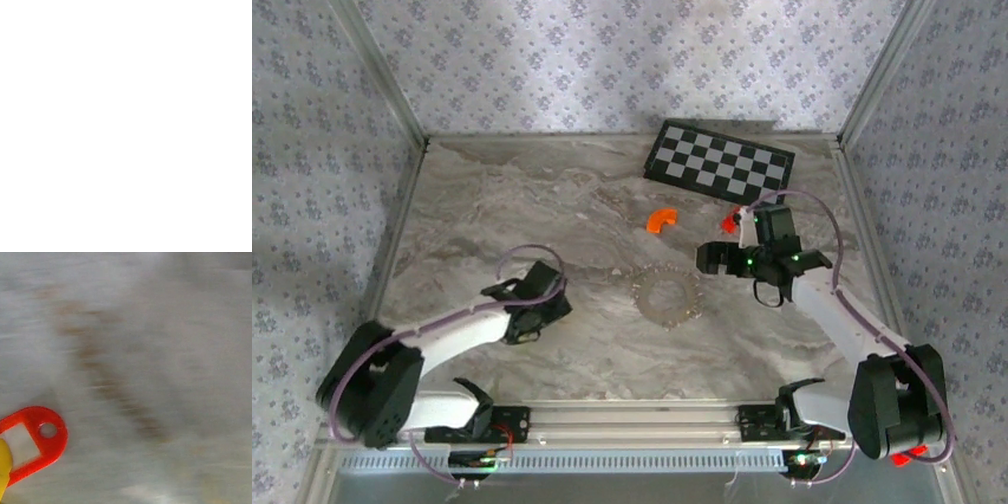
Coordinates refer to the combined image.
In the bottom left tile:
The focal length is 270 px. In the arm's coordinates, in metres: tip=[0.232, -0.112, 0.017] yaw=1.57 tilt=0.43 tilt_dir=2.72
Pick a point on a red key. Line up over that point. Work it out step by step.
Red key: pixel (29, 440)
Spot straight below the gripper: (136, 447)
Offset right in the picture: about -0.038 m
Offset up in the picture: about 0.005 m
Picture right, in the arm's axes = (cos(yaw), sin(yaw)) = (cos(1.57), sin(1.57)) = (0.001, 1.000)
Picture up, in the arm's axes = (-sin(yaw), cos(yaw)) = (-1.000, 0.001)
Move = offset right * picture right + offset up * picture up = -0.038 * (0.001, 1.000) + 0.005 * (-1.000, 0.001) = (-0.005, -0.038) m
Goal = tip + move = (0.232, -0.112) + (-0.005, -0.038) = (0.227, -0.150) m
Length of the move = sqrt((-0.005)^2 + (-0.038)^2) = 0.038 m
Lined up to begin with (within 0.02 m)? 0.038 >= 0.02, so no
